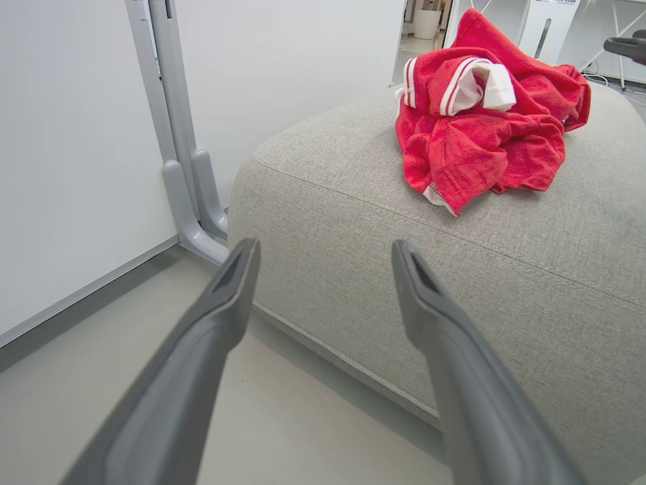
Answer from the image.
(1) Check whether the spot at x=260, y=217 lies at a greater depth than the spot at x=149, y=52. Format: JSON
Solution: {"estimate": false}
(2) Depth estimate for the spot at x=358, y=147, please. Measure in cm. Format: JSON
Solution: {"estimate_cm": 39.6}
(3) How far from the camera would you say the spot at x=467, y=237 is, in cm? Format: JSON
Solution: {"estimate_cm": 30.1}
(4) Tell me if the spot at x=34, y=446 is beyond 30 cm from the camera. Format: JSON
Solution: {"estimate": true}
(5) camera to the spot at x=245, y=435 distance pls
Measure in cm. Format: JSON
Solution: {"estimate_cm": 45.3}
(6) What's the distance to the spot at x=312, y=271 from the camera position, in cm? Format: JSON
Solution: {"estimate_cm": 38.4}
(7) Please give distance of the spot at x=149, y=52 from the spot at x=34, y=446. Measure in cm. Format: JSON
Solution: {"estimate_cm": 58.8}
